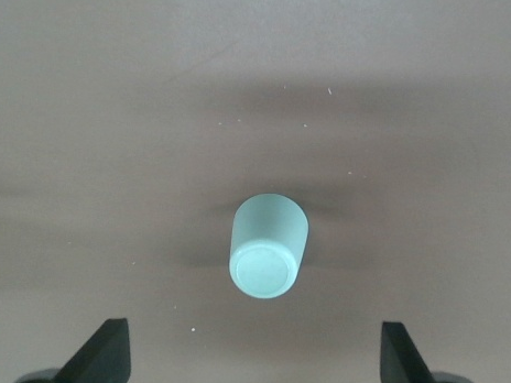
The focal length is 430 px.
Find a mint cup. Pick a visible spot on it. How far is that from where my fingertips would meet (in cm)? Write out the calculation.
Where the fingertips would meet: pixel (259, 331), depth ~ 16.4 cm
Mint cup: pixel (269, 234), depth ~ 35.5 cm
Ahead = object depth - fingertip depth = 35.5 - 16.4 = 19.1 cm
Right of the fingertips ~ -0.5 cm
Down from the fingertips ~ -1.1 cm
Straight-line distance = sqrt(ahead**2 + right**2 + down**2) = sqrt(19.1**2 + (-0.5)**2 + (-1.1)**2) = 19.1 cm
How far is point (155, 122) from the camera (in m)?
0.397
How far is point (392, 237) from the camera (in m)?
0.427
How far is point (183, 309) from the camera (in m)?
0.465
